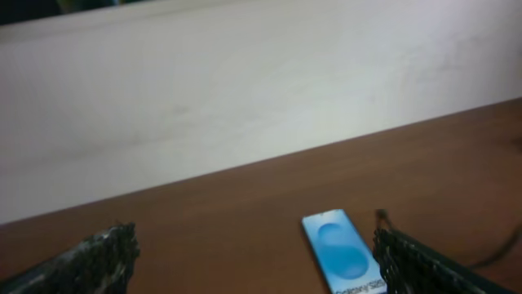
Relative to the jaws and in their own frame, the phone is 4.8in right, 9.2in down and 7.3in forward.
